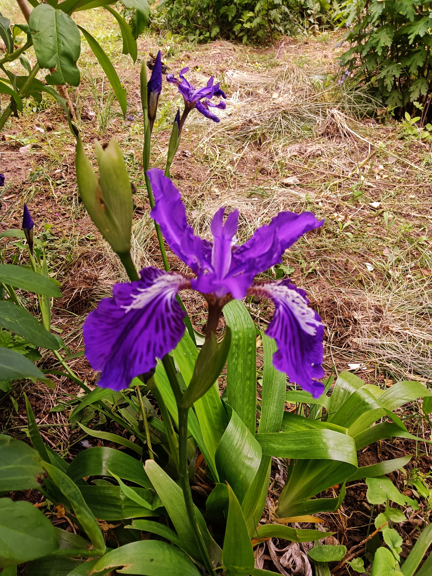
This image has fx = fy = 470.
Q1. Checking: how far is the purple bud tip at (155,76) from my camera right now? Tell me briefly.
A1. It's 304 millimeters away.

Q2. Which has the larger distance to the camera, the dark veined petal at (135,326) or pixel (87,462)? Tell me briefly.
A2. Pixel (87,462) is further.

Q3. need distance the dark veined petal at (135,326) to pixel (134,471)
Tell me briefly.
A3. I'd say 150 millimeters.

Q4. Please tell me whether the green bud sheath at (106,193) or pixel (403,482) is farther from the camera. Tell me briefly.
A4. Looks like pixel (403,482).

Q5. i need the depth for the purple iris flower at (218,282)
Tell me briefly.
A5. Roughly 209 millimeters.

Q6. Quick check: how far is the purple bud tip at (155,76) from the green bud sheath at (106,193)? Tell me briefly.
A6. approx 153 millimeters

